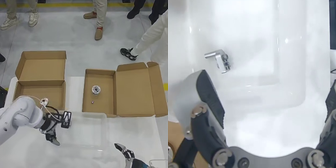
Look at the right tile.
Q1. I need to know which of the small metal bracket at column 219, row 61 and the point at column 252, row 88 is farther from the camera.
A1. The point at column 252, row 88.

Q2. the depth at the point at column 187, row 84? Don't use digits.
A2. Ten centimetres.

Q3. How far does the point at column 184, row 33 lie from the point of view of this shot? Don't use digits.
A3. Twenty-three centimetres.

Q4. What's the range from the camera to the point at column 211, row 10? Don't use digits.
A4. Twenty-four centimetres.

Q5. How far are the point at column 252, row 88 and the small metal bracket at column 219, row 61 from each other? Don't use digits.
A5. Nine centimetres.

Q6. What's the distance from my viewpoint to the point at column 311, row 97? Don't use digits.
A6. Thirty-two centimetres.

